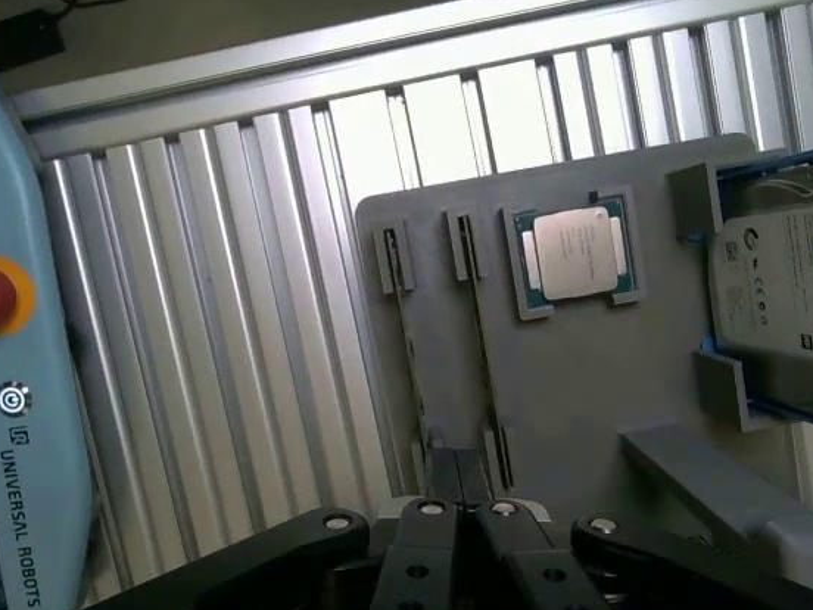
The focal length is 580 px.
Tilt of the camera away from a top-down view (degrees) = 4
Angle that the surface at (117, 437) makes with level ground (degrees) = 0
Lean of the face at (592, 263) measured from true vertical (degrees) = 89
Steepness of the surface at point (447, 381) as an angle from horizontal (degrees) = 1
